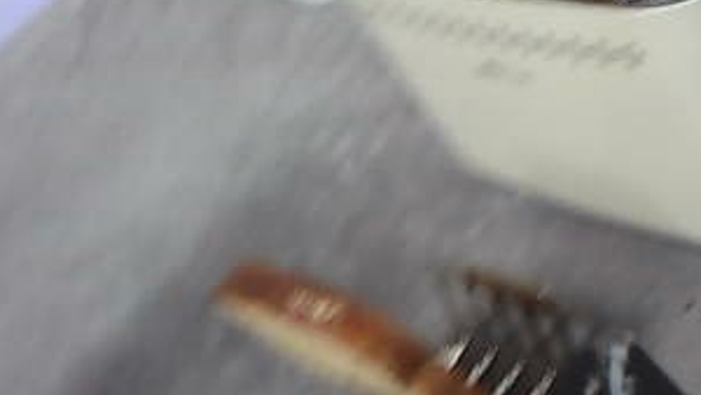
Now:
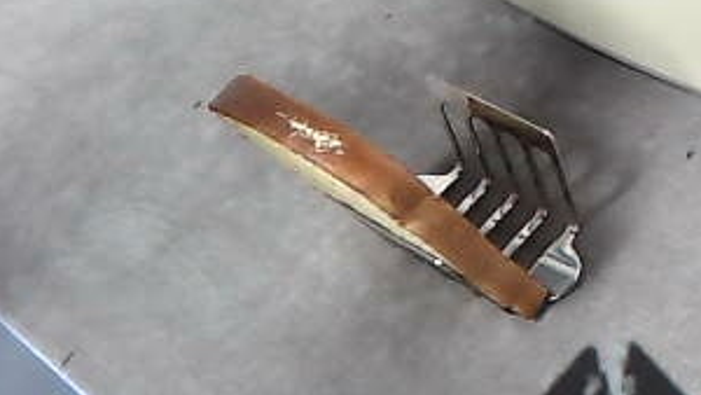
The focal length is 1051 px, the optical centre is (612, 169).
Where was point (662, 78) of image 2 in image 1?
[653, 235]
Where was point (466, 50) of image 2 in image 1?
[462, 231]
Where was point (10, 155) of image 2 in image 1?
[14, 388]
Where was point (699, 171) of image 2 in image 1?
out of view
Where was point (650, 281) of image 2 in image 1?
out of view
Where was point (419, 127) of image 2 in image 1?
[420, 311]
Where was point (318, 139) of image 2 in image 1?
[316, 310]
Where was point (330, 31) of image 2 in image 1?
[328, 231]
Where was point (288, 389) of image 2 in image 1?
out of view
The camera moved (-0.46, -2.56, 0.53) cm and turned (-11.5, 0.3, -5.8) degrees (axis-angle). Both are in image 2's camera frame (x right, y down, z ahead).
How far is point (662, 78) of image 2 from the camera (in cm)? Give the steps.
Same point in image 1: (653, 235)
Lens distortion: small
With the camera's turn undone = (653, 235) rotated by (11.5, -0.3, 5.8) degrees = (652, 27)
Parallax in y = 27 − 78 = -51 px
Pixels from centre = 27 − 169 = -142 px
Depth = (focal length × move down − pixels from centre × move ahead) / parallax = (1051 × (-2.56) − (-142) × 0.53) / (-51) = (-2690.56 − (-75.26)) / (-51) = -2615.3 / (-51) = 51.3 cm
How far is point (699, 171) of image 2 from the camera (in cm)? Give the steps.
Same point in image 1: out of view, so can't triangulate
Depth ≈ 49.6 cm
